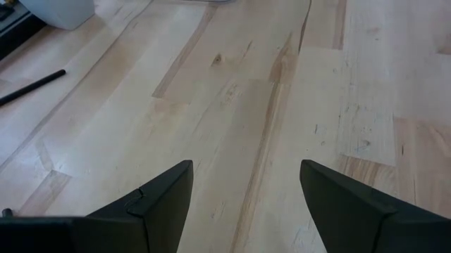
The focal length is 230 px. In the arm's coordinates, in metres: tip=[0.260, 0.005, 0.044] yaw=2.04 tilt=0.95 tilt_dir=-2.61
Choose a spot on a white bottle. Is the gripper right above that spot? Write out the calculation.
White bottle: at (65, 13)
Where the gripper would land: (249, 204)
Offset right in the picture ≈ -0.232 m
Offset up in the picture ≈ 0.252 m
Picture right, in the arm's axes = (cos(yaw), sin(yaw)) = (cos(2.04), sin(2.04)) = (-0.452, 0.892)
Picture up, in the arm's axes = (-sin(yaw), cos(yaw)) = (-0.892, -0.452)
Move = offset right × picture right + offset up × picture up = -0.232 × (-0.452, 0.892) + 0.252 × (-0.892, -0.452) = (-0.120, -0.321) m
Target = tip + move = (0.260, 0.005) + (-0.120, -0.321) = (0.140, -0.316) m
Length of the move = √((-0.120)² + (-0.321)²) = 0.343 m
Lined up (within 0.02 m)? 0.343 ≥ 0.02, so no
